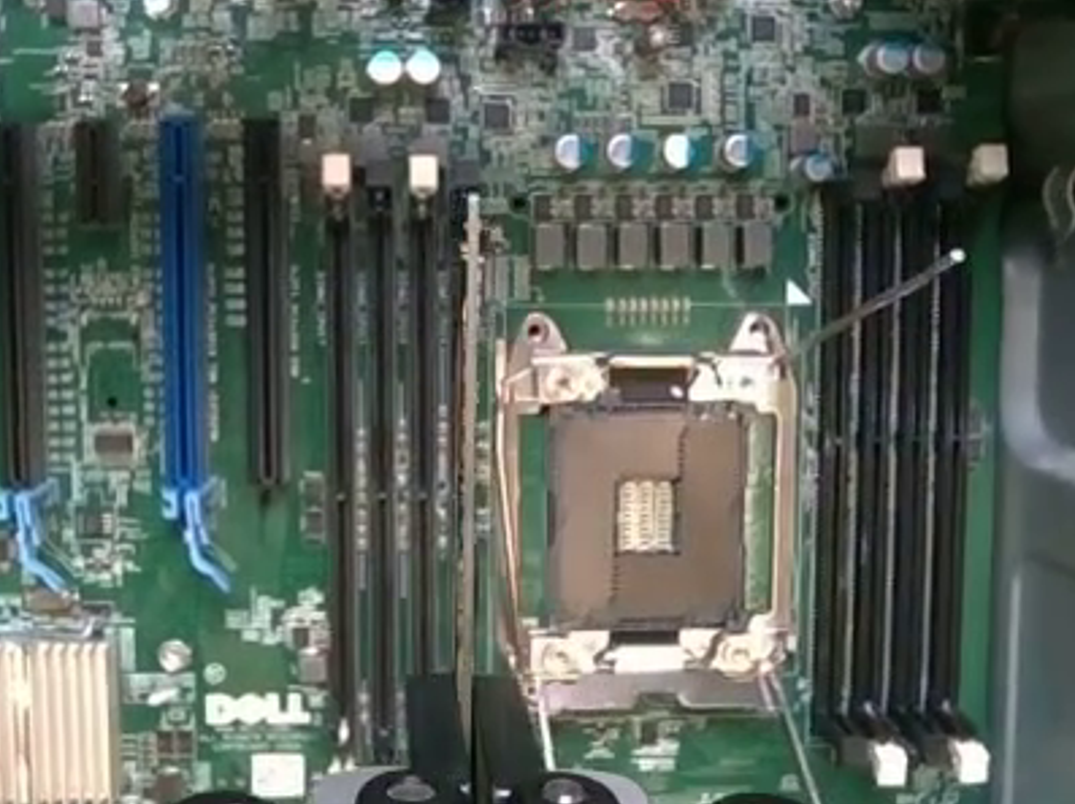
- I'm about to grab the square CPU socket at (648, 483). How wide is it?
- It measures about 0.050 metres.
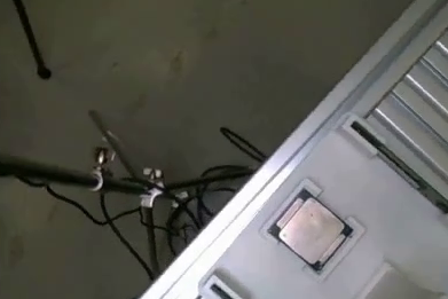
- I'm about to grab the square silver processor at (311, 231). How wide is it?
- It measures about 0.048 metres.
